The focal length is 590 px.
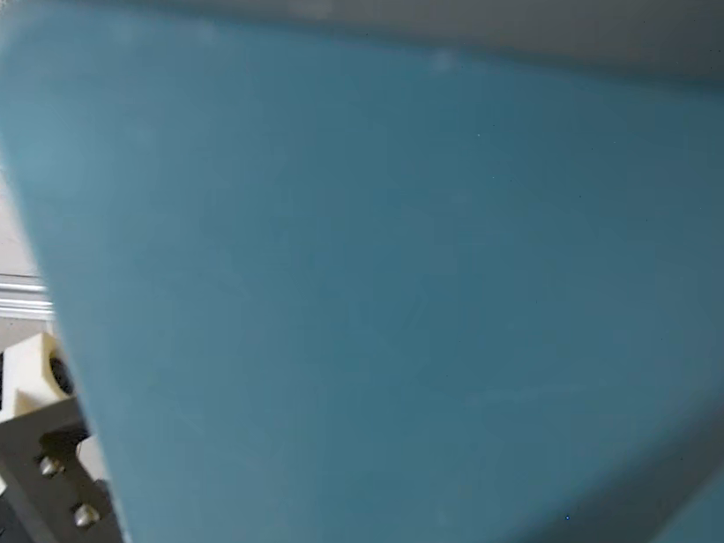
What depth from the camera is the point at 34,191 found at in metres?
0.046

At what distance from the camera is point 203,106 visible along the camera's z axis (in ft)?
0.144

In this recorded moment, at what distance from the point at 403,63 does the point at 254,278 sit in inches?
0.78

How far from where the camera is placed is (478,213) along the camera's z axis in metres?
0.048

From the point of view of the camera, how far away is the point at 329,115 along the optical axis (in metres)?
0.045

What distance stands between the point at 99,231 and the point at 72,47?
0.012 meters

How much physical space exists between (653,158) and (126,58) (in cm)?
3.9

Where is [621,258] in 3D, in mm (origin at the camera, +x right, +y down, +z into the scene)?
(22, -1, 51)

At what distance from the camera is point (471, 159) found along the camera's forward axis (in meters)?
0.046

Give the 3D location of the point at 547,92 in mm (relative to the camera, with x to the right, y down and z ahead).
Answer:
(13, -12, 44)

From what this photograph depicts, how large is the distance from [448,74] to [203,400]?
1.44 inches

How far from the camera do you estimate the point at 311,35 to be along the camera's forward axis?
0.043 metres

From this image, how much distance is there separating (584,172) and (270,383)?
3.3 centimetres

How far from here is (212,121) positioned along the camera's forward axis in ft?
0.146

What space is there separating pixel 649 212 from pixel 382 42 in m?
0.025

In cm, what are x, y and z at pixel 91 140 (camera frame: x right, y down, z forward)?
(-1.9, -0.8, 4.4)

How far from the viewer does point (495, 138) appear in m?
0.046

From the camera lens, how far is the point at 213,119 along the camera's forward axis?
44mm
